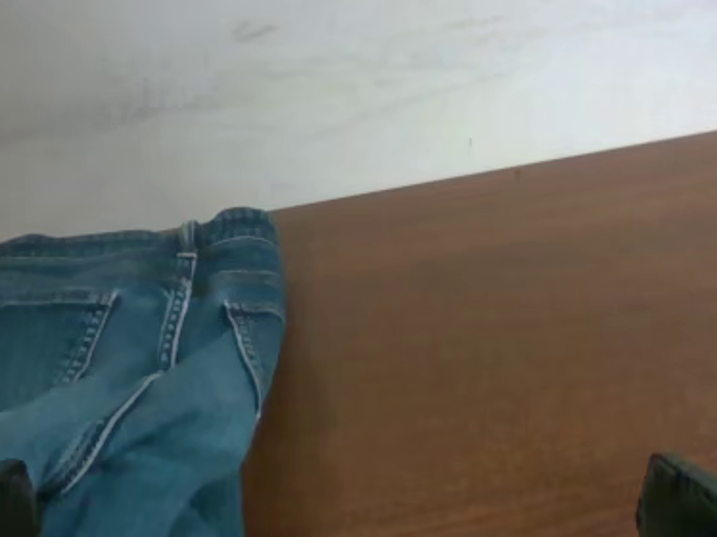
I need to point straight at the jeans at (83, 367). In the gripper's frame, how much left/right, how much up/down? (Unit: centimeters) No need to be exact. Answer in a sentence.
It's 15 centimeters to the left and 13 centimeters down in the gripper's frame.
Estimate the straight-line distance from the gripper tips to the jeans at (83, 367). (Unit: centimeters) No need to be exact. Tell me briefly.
That's about 30 centimeters.
